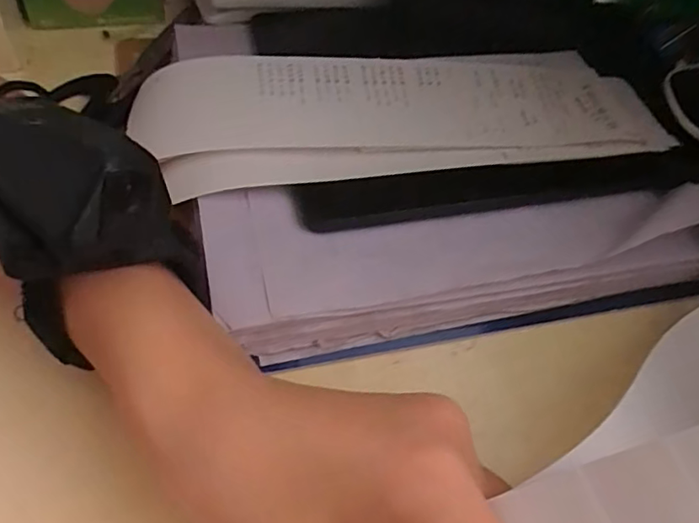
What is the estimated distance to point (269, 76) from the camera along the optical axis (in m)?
0.268

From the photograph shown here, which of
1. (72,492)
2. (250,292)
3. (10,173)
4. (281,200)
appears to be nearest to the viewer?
(10,173)

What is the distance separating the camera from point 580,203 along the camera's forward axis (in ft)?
0.888

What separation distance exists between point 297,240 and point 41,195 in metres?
0.108

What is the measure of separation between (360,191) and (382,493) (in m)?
0.143

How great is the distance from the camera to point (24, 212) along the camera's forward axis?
0.153 m

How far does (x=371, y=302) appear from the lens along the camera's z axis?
226 mm

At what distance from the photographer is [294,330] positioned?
0.220 meters

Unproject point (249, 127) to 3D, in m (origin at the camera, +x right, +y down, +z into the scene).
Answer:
(-0.044, -0.060, 0.253)

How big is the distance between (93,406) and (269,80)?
16.0 centimetres

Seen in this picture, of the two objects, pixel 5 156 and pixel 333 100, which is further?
pixel 333 100

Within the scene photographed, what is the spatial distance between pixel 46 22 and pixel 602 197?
0.306m

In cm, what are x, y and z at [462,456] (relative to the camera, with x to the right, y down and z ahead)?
(2.9, 5.1, 14.8)

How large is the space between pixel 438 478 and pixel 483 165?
0.544ft

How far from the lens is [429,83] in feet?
0.934

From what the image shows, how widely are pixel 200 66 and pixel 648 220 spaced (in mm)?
217

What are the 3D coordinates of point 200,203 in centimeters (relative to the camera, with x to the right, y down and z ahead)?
(-6.3, -2.5, 24.3)

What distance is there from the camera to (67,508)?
0.612ft

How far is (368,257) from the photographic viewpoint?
23.8 centimetres

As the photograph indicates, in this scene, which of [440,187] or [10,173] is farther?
[440,187]

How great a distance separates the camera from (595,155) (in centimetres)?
27.8

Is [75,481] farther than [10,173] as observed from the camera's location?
Yes

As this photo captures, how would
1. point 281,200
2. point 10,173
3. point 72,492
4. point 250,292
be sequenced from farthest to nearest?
point 281,200
point 250,292
point 72,492
point 10,173
